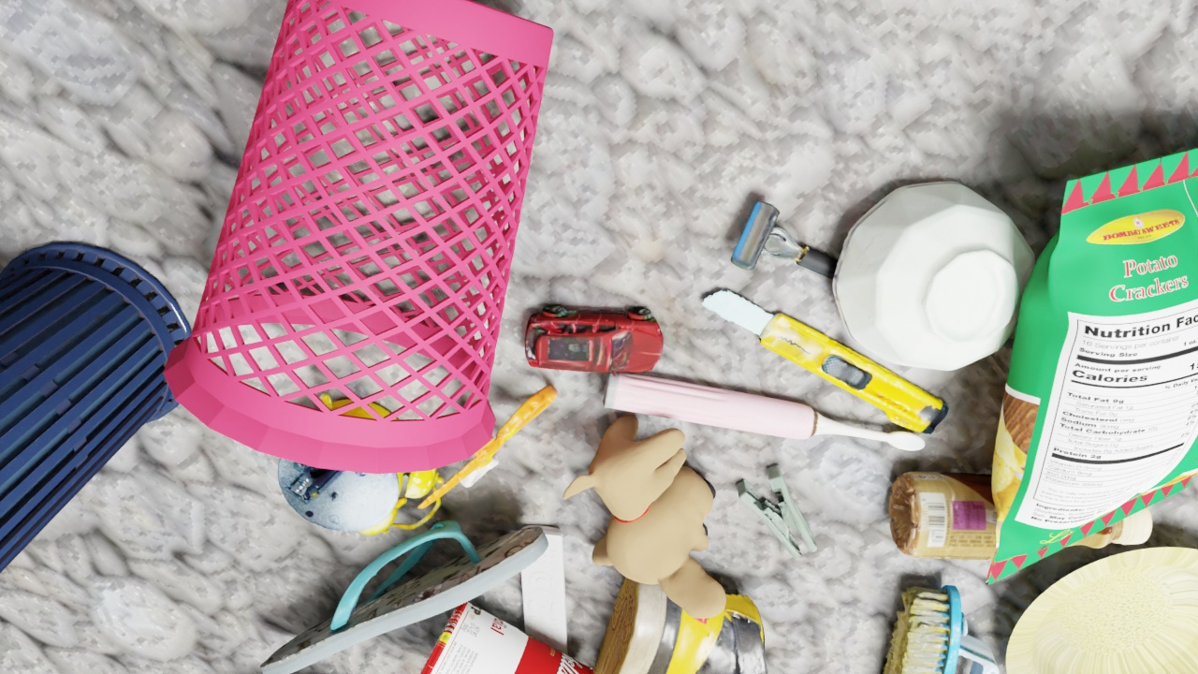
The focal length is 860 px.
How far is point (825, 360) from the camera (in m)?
0.565
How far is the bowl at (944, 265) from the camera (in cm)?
50.8
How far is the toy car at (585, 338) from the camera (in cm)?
56.3
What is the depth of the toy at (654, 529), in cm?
58.7
